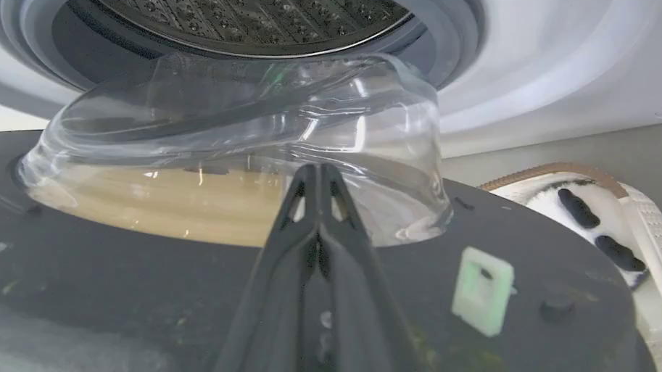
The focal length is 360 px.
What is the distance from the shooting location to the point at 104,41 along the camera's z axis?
0.968 feet

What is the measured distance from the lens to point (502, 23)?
213 mm

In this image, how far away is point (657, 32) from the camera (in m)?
0.186

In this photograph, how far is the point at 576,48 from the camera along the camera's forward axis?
238 mm

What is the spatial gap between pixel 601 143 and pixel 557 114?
0.213 m

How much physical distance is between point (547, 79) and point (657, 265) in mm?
193

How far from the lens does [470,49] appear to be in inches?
9.55

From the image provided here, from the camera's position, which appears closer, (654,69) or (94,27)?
(654,69)

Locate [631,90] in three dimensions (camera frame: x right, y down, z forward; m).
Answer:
(0.238, -0.076, 0.282)

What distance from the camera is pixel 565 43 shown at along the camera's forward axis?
23.6 cm

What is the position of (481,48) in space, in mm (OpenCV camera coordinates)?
(106, -97, 248)

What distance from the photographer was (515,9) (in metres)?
0.197

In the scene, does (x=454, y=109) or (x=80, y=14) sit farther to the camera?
(x=454, y=109)

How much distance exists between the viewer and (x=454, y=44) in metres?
0.230

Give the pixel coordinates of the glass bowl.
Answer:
(225,136)

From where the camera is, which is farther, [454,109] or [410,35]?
[454,109]

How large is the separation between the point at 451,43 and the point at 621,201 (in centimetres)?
25.8

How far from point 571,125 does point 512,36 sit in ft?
0.730
